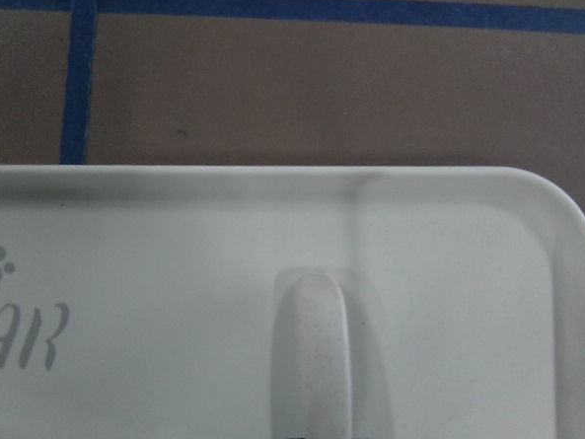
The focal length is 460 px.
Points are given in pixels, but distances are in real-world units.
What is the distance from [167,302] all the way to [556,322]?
139mm

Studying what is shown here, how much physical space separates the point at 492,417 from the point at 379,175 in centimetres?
9.5

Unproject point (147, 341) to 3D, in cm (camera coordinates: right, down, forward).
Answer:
(-5.2, 4.4, 16.4)

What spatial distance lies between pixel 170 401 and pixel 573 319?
0.146 metres

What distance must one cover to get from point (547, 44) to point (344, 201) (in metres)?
0.097

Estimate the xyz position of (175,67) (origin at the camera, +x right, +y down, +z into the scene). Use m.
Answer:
(-0.044, -0.057, 0.173)

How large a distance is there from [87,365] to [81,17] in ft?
0.425

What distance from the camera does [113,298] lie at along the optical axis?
0.165 m

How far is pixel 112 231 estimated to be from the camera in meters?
0.167

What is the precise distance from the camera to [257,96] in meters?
0.172

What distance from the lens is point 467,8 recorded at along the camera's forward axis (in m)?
0.173

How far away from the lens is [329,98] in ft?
0.563

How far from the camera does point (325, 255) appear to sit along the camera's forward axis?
0.545 feet

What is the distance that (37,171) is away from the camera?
161mm

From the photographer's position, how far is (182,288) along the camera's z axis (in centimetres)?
16.6

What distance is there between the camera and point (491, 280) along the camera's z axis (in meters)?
0.164

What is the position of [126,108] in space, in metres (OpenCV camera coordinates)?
(-0.062, -0.042, 0.173)
